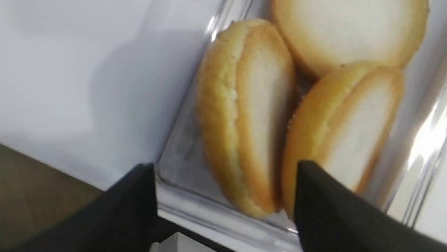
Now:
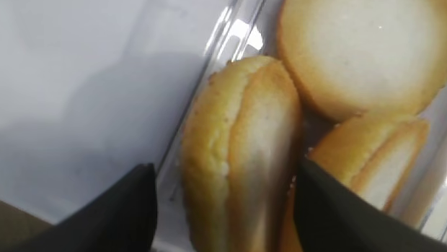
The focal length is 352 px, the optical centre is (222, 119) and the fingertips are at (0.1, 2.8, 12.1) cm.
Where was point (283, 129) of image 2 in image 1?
[280, 83]
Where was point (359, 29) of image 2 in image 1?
[341, 1]
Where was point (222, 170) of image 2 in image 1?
[232, 95]
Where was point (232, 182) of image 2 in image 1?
[240, 107]
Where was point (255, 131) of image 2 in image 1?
[256, 74]
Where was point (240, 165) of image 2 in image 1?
[245, 96]
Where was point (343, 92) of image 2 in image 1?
[330, 56]
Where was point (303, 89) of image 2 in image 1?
[295, 54]
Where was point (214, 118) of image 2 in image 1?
[223, 57]
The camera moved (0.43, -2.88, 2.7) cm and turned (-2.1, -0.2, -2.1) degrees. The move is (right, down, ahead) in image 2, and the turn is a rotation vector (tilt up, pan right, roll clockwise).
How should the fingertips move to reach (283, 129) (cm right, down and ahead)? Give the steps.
In image 1: (280, 83)
Lens distortion: small
With the camera's turn undone = (280, 83) rotated by (2.1, 0.2, 2.1) degrees = (283, 72)
Parallax in y = 72 - 129 = -57 px
Pixels from centre = 72 - 119 = -47 px
Depth = (focal length * move down - pixels from centre * move ahead) / parallax = (352 * (-2.88) - (-47) * 2.7) / (-57) = (-1013.76 - (-126.9)) / (-57) = -886.86 / (-57) = 15.6 cm
Right of the camera = (x - centre x) * depth / focal length = (283 - 222) * 15.6 / 352 = 2.7 cm
Down from the camera = (y - centre y) * depth / focal length = (129 - 119) * 15.6 / 352 = 0.4 cm
From the fingertips = (right, down, depth) - fingertips = (2.7, 0.4, 15.6) - (0.1, 2.8, 12.1) = (2.6, -2.4, 3.5) cm
Between the fingers? no
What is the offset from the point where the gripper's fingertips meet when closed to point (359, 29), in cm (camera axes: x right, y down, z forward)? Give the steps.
In image 1: (341, 1)
Lens distortion: small
With the camera's turn undone = (341, 1) rotated by (2.1, 0.2, 2.1) degrees = (348, -9)
Parallax in y = -9 - 29 = -38 px
Pixels from centre = -9 - 119 = -128 px
Depth = (focal length * move down - pixels from centre * move ahead) / parallax = (352 * (-2.88) - (-128) * 2.7) / (-38) = (-1013.76 - (-345.6)) / (-38) = -668.16 / (-38) = 17.6 cm
Right of the camera = (x - centre x) * depth / focal length = (359 - 222) * 17.6 / 352 = 6.9 cm
Down from the camera = (y - centre y) * depth / focal length = (29 - 119) * 17.6 / 352 = -4.5 cm
From the fingertips = (right, down, depth) - fingertips = (6.9, -4.5, 17.6) - (0.1, 2.8, 12.1) = (6.8, -7.3, 5.5) cm
Between the fingers? no
